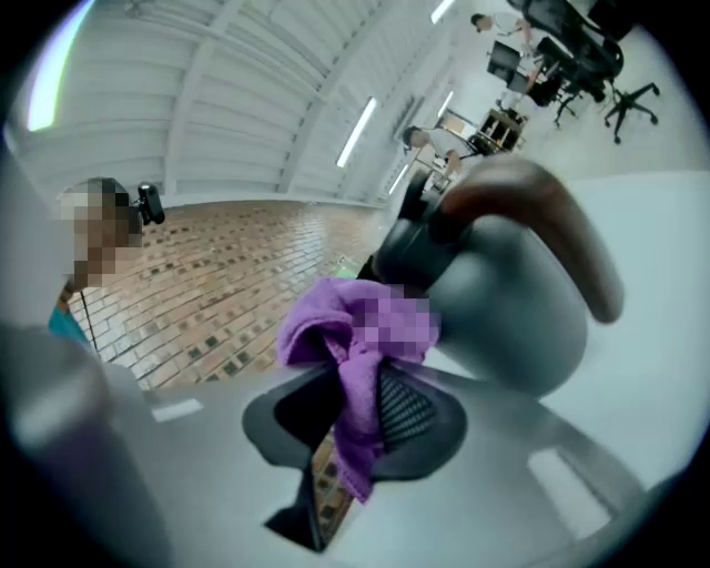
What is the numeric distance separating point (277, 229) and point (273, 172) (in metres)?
1.289

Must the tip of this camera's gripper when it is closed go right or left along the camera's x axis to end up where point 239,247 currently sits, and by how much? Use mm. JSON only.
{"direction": "left", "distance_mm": 719}

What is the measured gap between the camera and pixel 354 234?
2.039 metres

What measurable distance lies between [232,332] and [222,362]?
5.02 inches

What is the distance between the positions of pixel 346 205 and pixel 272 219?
2.090m

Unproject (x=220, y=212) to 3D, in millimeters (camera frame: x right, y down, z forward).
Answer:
(-1081, -515, 1055)

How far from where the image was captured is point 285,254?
1.086 meters

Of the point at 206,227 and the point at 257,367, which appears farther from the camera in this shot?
the point at 206,227

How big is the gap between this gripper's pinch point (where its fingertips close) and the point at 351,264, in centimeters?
77.5

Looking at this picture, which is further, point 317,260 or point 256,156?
point 256,156

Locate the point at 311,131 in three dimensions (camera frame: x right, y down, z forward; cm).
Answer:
(-58.8, -186.6, 169.3)

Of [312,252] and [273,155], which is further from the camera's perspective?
[273,155]

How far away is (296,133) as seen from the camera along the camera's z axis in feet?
5.698

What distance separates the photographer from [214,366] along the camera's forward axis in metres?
0.426

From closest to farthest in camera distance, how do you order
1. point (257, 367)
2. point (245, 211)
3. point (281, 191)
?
1. point (257, 367)
2. point (245, 211)
3. point (281, 191)

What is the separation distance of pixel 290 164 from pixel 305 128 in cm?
53.3

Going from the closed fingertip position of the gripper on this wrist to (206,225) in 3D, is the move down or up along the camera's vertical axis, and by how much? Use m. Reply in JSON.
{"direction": "up", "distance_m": 0.403}

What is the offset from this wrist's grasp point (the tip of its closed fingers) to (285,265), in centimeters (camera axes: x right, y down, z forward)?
(-44.1, -12.8, 89.3)

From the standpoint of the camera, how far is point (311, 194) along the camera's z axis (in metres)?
2.852

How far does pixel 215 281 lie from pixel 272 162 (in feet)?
6.334

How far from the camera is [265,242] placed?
1.073 m

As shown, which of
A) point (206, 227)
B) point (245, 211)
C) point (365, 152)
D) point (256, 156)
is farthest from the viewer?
point (365, 152)

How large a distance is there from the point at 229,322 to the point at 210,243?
1.859 feet

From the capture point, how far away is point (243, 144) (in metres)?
1.310

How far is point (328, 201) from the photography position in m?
2.783

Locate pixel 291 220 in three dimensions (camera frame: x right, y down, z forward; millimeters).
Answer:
(-642, -559, 1520)

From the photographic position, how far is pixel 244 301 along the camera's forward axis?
67.7 centimetres
